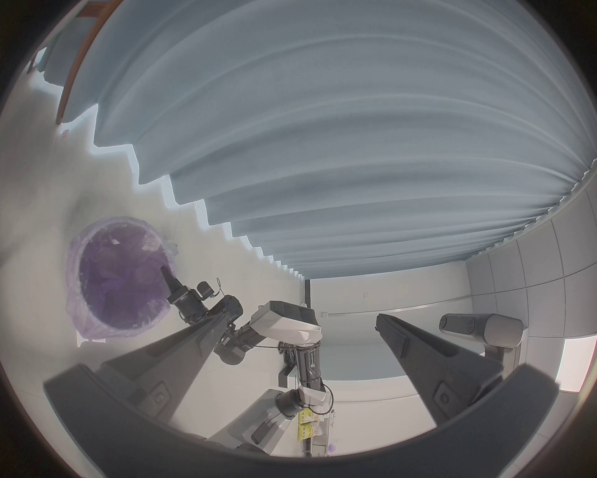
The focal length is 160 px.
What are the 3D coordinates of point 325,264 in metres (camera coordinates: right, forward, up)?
(0.286, 1.655, -0.257)

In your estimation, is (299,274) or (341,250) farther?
(299,274)

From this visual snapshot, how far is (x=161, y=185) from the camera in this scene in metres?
0.484

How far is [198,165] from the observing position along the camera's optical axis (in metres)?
0.444

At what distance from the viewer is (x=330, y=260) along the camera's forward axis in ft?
4.919

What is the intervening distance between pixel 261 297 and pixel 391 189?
112.0cm

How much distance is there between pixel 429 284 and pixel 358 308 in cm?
120.2

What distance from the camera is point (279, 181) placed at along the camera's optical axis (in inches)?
21.57

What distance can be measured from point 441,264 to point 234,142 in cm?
304.8

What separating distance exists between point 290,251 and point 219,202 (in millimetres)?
725

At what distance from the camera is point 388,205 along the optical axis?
25.23 inches

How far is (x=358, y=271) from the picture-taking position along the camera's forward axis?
6.976 feet

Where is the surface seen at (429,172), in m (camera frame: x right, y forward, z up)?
(0.465, 0.446, 0.236)

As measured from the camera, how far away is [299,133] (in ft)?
1.137

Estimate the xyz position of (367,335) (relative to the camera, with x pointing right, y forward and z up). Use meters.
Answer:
(1.058, 2.122, -1.461)

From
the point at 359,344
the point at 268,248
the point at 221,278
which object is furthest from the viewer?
the point at 359,344

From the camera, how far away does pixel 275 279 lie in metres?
1.523

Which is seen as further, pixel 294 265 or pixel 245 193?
pixel 294 265

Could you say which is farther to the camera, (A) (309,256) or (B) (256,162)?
(A) (309,256)

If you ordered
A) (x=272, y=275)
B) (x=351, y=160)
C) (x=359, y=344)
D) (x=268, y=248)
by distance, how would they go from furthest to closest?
(x=359, y=344), (x=272, y=275), (x=268, y=248), (x=351, y=160)

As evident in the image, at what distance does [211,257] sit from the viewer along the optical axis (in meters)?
0.743

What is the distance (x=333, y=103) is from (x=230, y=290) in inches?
36.95

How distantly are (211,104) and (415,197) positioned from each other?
2.218 ft
